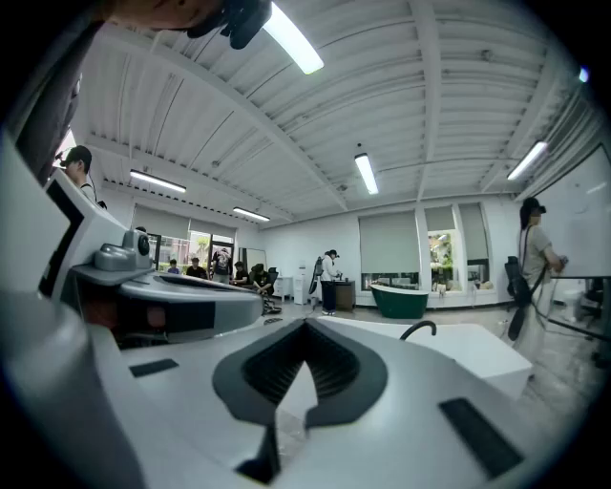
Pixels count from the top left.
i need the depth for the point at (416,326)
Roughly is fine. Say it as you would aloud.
forty-three centimetres
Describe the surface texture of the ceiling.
The ceiling has a ridged, corrugated look with beams running across it.
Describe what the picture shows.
A fisheye view over a grey and black device shows a bright white room with several people, a dark green tub, a white tub-like basin and windows along the far wall.
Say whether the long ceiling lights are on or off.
The long ceiling lights are on.
